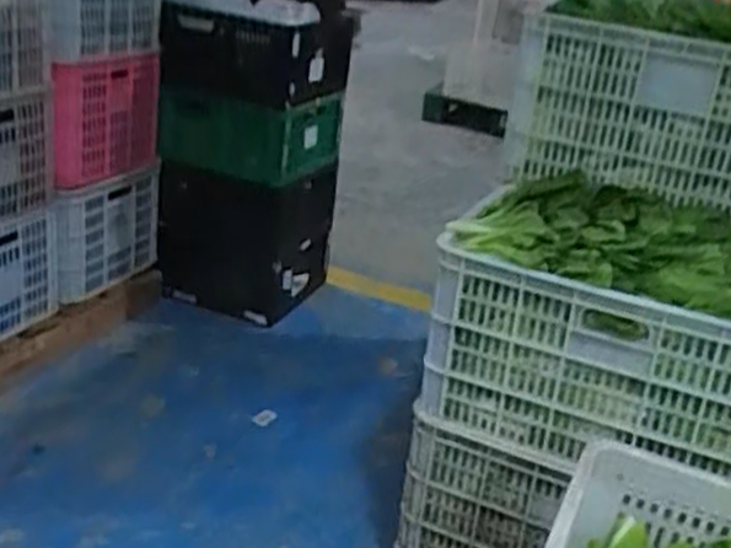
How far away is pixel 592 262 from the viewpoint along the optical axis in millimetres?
1262

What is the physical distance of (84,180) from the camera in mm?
2018

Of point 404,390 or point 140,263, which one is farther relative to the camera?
point 140,263

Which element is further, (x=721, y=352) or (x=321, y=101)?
(x=321, y=101)

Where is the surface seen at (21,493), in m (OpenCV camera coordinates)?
(-0.673, 0.430, 1.758)

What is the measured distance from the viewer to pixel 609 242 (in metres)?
1.319

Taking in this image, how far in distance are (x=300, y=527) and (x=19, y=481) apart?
57.0 cm

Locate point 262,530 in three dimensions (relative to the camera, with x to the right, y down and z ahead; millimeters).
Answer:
(-204, 508, 1761)

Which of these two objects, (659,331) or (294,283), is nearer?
(659,331)

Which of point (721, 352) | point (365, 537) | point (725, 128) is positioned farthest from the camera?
point (365, 537)

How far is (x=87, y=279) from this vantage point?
7.041 ft

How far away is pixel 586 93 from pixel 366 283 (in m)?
1.279

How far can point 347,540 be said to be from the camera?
1744mm

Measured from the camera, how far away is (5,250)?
6.144 ft

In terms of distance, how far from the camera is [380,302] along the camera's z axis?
104.21 inches

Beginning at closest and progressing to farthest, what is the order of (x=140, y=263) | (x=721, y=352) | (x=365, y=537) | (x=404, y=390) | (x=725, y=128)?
(x=721, y=352) < (x=725, y=128) < (x=365, y=537) < (x=404, y=390) < (x=140, y=263)

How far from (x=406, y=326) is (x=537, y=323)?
118.9 centimetres

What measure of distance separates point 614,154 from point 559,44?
0.223 meters

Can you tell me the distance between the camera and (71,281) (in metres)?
2.100

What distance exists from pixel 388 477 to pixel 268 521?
295mm

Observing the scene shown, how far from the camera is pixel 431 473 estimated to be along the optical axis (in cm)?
149.1

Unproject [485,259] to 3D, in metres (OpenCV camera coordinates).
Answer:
(0.179, -0.021, 1.307)

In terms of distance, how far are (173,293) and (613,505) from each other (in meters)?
1.596
